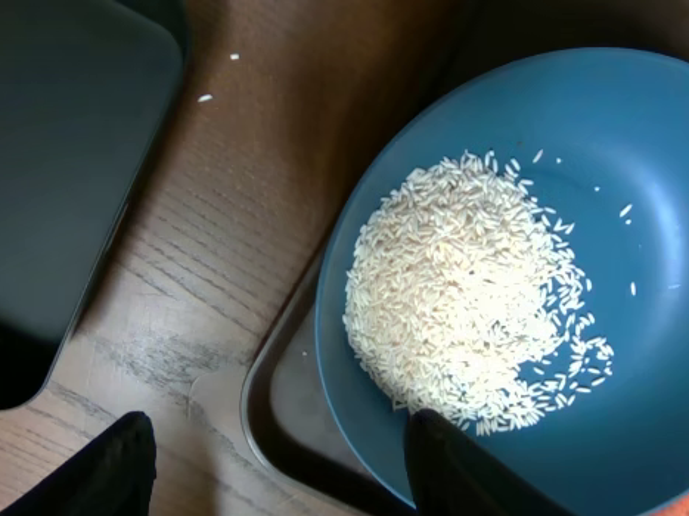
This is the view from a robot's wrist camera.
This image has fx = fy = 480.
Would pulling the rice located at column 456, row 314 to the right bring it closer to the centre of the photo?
no

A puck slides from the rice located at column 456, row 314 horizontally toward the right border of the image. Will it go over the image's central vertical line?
no

